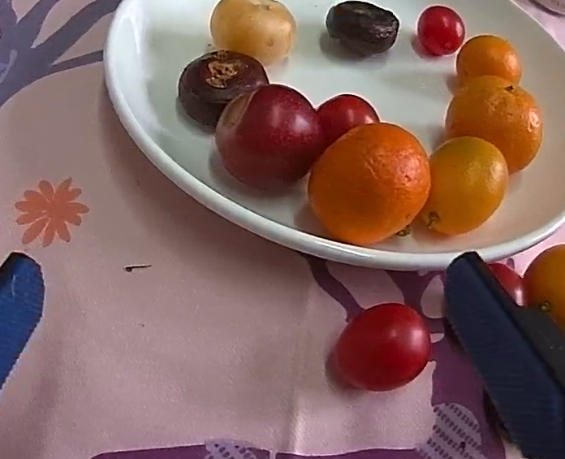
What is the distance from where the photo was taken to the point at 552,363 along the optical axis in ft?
0.252

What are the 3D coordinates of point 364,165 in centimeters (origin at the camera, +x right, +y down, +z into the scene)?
(2.7, -2.1, 16.3)

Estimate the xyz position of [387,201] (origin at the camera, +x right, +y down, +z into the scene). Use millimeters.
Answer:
(35, -8, 164)

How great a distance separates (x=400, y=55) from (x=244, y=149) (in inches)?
5.74

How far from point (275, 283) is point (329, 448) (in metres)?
0.065

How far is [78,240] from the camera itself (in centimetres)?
18.5

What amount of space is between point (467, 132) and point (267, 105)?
0.090 metres

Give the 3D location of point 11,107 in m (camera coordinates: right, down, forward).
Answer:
(-0.135, -0.056, 0.218)

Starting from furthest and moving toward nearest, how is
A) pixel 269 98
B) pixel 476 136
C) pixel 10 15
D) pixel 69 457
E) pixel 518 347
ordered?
1. pixel 10 15
2. pixel 476 136
3. pixel 269 98
4. pixel 69 457
5. pixel 518 347

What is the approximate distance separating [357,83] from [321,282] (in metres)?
0.119

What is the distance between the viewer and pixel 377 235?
0.173 meters

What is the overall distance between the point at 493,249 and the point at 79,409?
0.149m

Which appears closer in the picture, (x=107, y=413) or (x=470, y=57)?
(x=107, y=413)

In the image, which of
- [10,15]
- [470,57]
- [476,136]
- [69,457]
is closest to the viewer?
[69,457]

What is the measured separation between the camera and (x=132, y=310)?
17.4cm

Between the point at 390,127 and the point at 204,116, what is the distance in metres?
0.083

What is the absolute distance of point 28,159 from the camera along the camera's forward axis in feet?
0.664

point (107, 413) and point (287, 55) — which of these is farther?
point (287, 55)

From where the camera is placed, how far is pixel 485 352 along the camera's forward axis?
0.316 feet

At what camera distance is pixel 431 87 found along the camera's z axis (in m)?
0.260

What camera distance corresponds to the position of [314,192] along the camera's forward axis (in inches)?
6.74

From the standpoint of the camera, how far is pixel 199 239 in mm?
193

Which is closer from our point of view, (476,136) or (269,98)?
(269,98)
